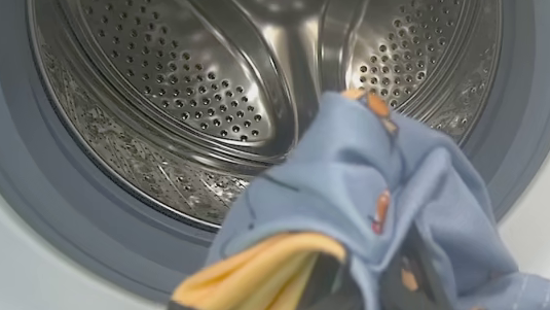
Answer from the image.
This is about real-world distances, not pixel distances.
Input: distance the point at 35,273 and the point at 130,250
Roughly is fine. Write numbers in words.
Output: six centimetres
Input: Is the point at 35,273 more remote from the camera than the point at 515,54?
Output: yes
Input: Looking at this photo, what's the depth of the point at 545,148? Roughly is fine. Write numbers in words.
Output: twenty-eight centimetres
